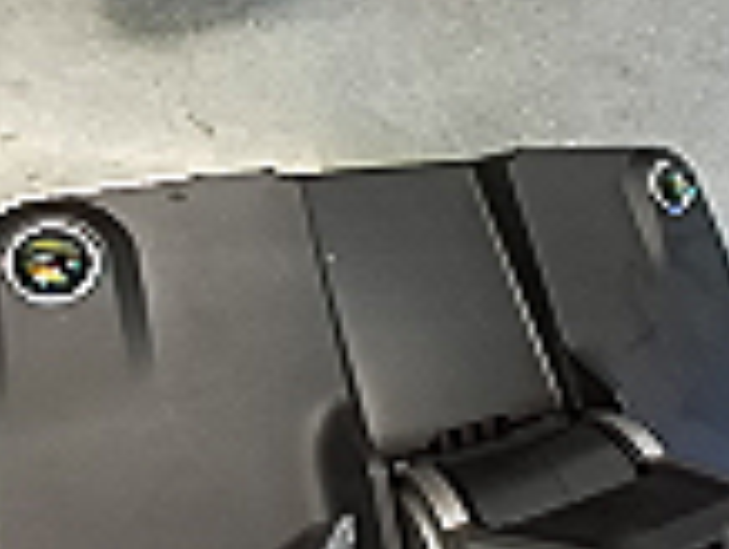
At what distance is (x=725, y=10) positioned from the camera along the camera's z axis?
1.094 meters

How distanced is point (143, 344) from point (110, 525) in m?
0.116

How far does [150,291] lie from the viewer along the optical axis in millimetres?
444

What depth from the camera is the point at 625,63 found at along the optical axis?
0.995m

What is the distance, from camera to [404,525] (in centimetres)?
38.5

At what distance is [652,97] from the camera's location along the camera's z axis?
1001mm

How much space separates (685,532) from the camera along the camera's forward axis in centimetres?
30.4

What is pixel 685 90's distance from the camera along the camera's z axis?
1029mm

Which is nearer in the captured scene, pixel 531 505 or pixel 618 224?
pixel 531 505

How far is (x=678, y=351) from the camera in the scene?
0.542 m

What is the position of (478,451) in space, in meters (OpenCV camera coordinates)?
(0.078, 0.121, 0.409)

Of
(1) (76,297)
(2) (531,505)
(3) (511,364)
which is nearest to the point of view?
(2) (531,505)

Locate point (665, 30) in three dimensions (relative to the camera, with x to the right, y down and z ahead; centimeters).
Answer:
(54.1, -44.1, 103.6)

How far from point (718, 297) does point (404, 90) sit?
498mm

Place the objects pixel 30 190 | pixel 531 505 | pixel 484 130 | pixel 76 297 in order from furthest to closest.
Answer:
1. pixel 484 130
2. pixel 30 190
3. pixel 76 297
4. pixel 531 505

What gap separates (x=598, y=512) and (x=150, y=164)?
61.0 centimetres

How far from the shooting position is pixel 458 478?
1.246 feet

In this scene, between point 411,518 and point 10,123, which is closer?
point 411,518

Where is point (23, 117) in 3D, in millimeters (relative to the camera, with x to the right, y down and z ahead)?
(-367, -172, 708)

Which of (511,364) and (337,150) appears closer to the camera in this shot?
(511,364)

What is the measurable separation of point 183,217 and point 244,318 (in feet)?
0.284

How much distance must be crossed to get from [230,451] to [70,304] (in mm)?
144

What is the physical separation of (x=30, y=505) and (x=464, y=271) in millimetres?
361
